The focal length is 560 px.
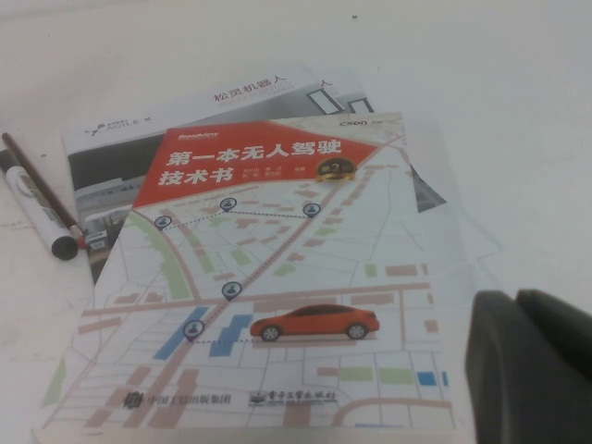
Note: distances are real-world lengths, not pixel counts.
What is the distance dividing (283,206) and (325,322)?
0.304 feet

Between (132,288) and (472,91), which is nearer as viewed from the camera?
(132,288)

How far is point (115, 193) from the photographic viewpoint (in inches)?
15.67

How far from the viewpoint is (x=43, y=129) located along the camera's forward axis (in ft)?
1.607

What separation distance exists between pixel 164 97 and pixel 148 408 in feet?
1.089

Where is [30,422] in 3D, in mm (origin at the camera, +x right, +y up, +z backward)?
(-121, -91, -264)

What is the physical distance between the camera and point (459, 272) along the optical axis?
0.297 m

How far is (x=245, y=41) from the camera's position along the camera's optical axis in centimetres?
57.3

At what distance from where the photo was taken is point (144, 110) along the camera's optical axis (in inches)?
19.24

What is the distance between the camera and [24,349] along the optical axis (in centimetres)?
30.2

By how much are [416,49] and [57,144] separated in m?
0.321

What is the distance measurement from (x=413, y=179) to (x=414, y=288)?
9.3 cm

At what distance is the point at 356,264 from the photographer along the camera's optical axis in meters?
0.289

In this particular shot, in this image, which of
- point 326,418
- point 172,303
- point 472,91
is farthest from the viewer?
point 472,91

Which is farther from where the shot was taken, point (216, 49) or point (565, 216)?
point (216, 49)

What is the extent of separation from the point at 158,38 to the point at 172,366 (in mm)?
459

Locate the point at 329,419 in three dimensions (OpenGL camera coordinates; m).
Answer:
(0.016, -0.076, -0.224)

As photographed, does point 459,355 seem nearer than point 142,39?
Yes

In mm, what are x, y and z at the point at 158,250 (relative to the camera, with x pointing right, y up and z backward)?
(-74, -12, -317)

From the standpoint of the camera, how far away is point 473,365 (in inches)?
4.53

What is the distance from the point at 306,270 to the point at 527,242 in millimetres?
123

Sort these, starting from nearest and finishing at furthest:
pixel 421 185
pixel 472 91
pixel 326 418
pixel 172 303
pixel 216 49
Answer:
1. pixel 326 418
2. pixel 172 303
3. pixel 421 185
4. pixel 472 91
5. pixel 216 49

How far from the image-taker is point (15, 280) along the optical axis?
0.345 metres
